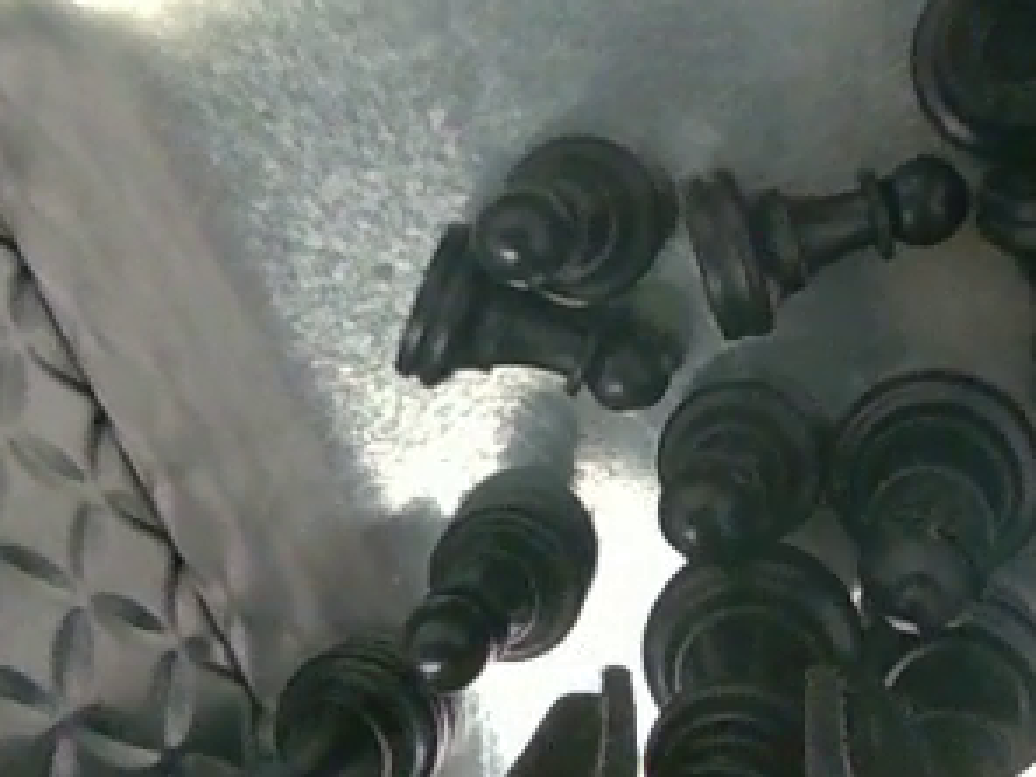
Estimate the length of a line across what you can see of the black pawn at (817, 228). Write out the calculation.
Actual size ≈ 2.4 cm
Edges: (697, 265), (965, 183)
Apparent size = √((965 - 697)² + (265 - 183)²) = 280 px
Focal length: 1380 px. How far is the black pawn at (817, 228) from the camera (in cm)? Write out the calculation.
Depth = focal length × actual size / apparent size = 1380 × 2.4 / 280 = 11.8 cm
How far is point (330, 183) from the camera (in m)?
0.14
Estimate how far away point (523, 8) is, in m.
0.13
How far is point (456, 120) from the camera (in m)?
0.13
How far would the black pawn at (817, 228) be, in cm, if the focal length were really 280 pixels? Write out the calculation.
Depth = focal length × actual size / apparent size = 280 × 2.4 / 280 = 2.4 cm
